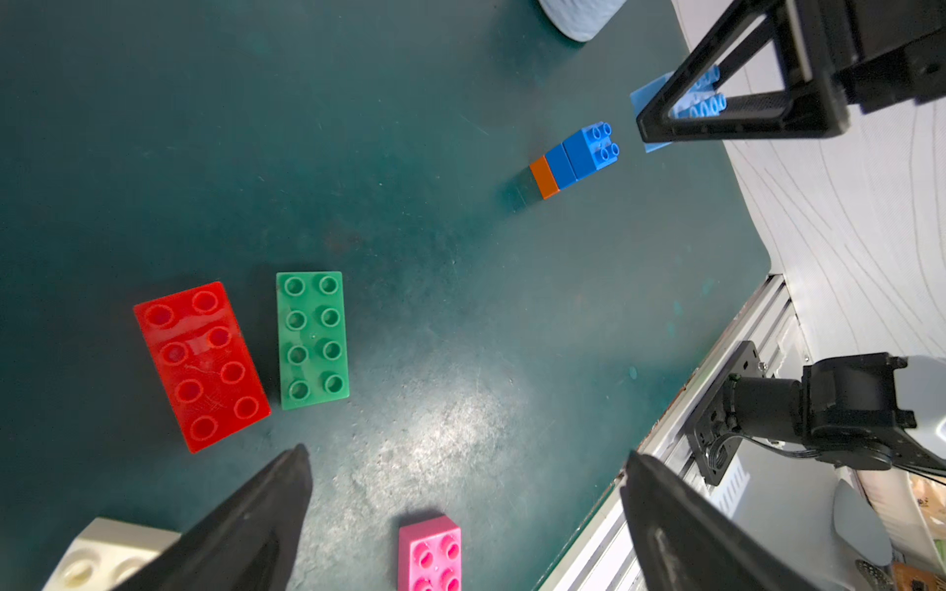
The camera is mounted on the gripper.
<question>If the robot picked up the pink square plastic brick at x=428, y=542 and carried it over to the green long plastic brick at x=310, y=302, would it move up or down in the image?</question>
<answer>up</answer>
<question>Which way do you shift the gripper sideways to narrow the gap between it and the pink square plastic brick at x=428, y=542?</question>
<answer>left</answer>
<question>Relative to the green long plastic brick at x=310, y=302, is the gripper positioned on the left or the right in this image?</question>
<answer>right</answer>
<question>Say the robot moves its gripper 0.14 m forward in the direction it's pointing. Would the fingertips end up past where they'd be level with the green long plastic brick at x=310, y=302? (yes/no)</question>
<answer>yes</answer>
